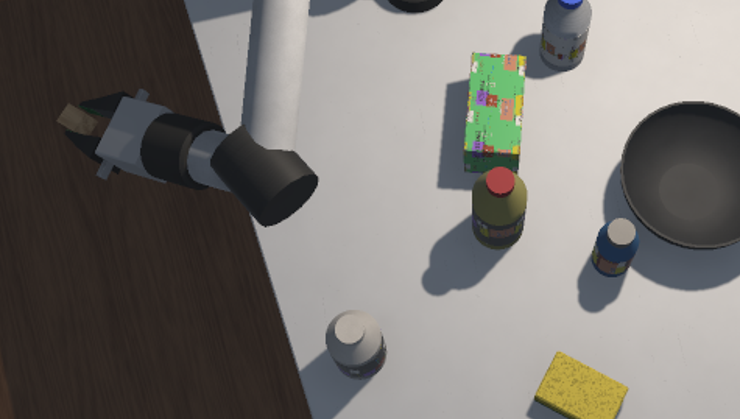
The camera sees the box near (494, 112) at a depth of 1.27m.
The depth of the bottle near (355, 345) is 1.16m.
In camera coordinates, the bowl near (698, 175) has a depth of 1.29m.
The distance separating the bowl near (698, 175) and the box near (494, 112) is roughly 0.26m.
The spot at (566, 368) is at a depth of 1.21m.
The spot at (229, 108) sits 1.38m from the camera.
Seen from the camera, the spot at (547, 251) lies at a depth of 1.28m.
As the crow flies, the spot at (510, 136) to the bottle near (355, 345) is 0.30m.
